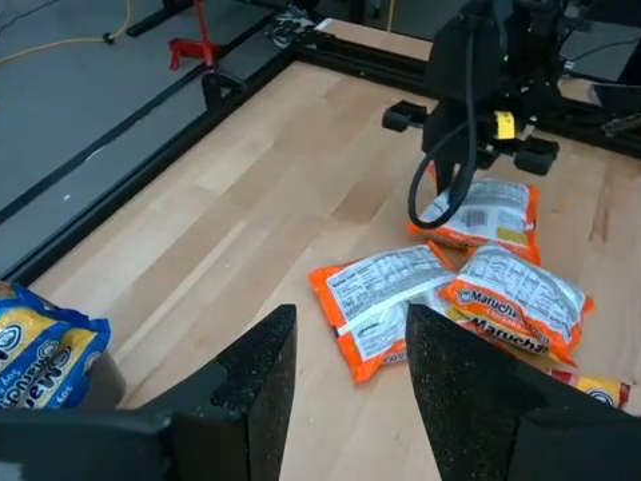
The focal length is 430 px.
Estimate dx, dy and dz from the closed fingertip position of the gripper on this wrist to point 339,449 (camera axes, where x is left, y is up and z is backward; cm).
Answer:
(-0.9, -15.8, -25.6)

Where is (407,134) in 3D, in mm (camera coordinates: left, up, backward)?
(-129, 157, -646)

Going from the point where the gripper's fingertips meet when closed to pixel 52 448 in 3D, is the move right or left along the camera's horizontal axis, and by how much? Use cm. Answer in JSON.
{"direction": "left", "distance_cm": 3.0}

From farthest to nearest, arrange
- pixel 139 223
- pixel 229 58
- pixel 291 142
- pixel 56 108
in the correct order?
pixel 229 58 > pixel 56 108 > pixel 291 142 > pixel 139 223

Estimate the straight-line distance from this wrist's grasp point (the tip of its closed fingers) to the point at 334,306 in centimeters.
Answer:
33.5

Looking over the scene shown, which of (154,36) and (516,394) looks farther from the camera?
(154,36)

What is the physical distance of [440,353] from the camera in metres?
0.083

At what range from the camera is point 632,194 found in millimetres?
562

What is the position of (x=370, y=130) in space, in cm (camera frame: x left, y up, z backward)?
(-7.4, 16.5, -65.2)

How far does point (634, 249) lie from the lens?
50.6cm

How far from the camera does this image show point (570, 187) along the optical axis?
57.0cm

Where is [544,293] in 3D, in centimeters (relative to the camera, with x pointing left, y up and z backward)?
(-20.7, -4.9, -40.4)

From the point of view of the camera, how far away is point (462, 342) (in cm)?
8.2

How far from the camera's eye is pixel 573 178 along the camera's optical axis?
583 mm

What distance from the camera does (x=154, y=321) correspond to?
0.445 metres

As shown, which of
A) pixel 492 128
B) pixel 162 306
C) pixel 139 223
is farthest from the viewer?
pixel 139 223

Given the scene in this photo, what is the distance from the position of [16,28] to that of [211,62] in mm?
1564

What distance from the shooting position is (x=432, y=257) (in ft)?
1.493

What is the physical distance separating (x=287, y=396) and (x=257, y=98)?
0.680 meters

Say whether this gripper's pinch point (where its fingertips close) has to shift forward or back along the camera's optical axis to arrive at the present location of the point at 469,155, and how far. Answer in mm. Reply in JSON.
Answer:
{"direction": "forward", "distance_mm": 268}

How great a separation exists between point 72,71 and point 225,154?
2.373 metres

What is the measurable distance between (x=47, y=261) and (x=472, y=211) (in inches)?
19.22

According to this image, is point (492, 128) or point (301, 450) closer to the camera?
point (301, 450)

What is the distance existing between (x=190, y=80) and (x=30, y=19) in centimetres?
148.2

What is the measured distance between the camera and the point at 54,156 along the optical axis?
1941mm

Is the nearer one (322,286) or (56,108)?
(322,286)

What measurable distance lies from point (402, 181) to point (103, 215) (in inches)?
15.22
